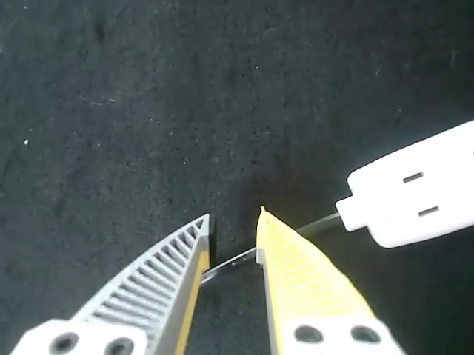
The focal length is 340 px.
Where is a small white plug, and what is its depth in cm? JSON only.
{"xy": [412, 196], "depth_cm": 10.9}
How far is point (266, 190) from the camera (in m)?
0.136
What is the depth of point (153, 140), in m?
0.145
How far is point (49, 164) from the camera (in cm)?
15.7
